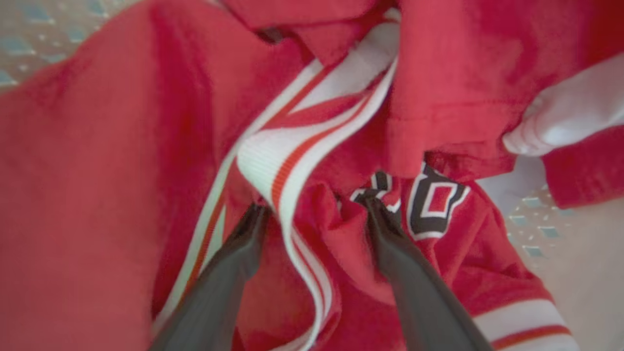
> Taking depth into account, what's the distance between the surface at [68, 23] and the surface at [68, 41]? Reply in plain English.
About 8 millimetres, straight-line.
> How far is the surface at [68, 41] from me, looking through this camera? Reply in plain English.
I'd say 95 millimetres.
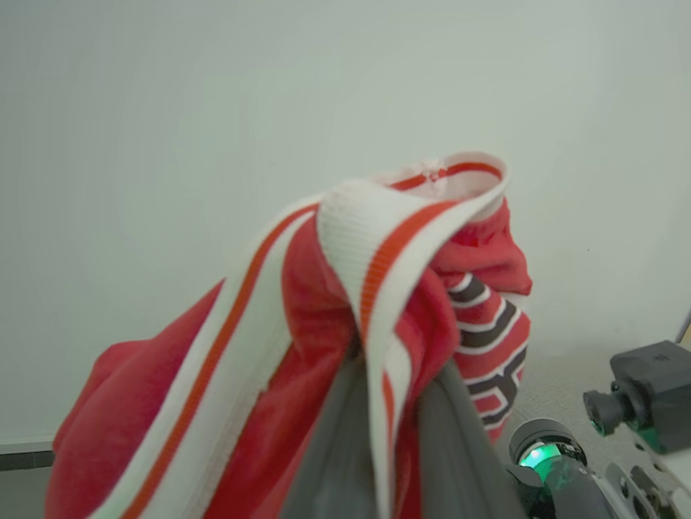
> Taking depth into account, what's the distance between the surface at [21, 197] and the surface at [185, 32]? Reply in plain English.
About 336 millimetres, straight-line.
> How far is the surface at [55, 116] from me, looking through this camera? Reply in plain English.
I'd say 527 millimetres.
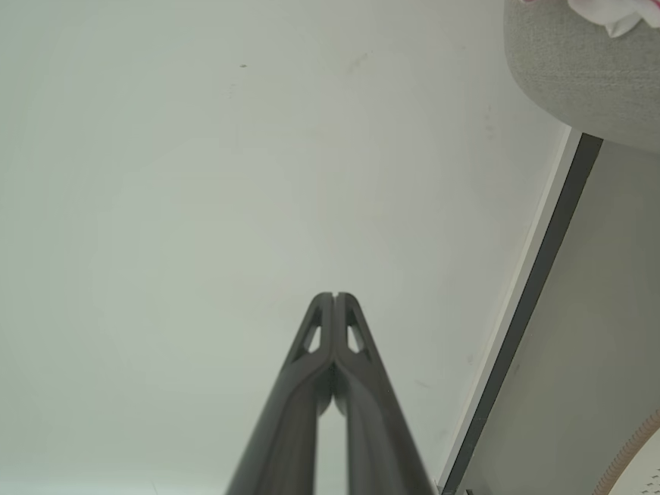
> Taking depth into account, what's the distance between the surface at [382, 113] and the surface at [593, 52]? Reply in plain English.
About 384 millimetres, straight-line.
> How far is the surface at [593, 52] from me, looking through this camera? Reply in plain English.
I'd say 230 millimetres.
